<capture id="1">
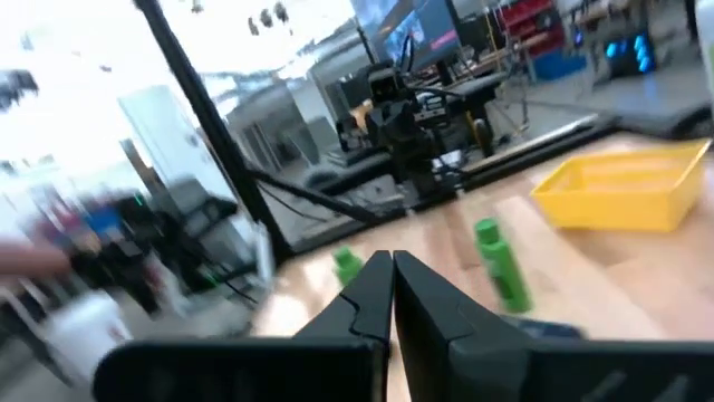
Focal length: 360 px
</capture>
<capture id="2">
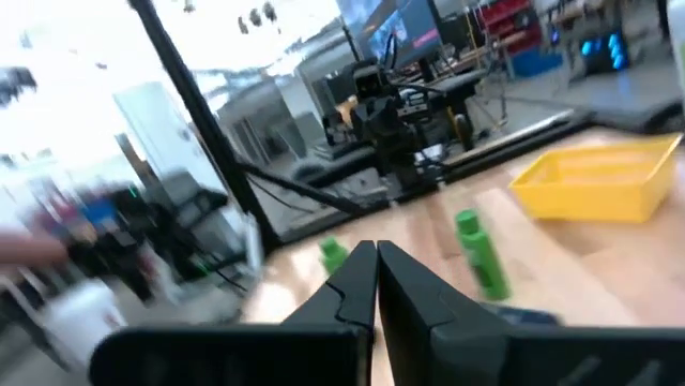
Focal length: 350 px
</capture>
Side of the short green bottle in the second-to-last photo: right.
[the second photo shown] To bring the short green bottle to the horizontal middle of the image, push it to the left.
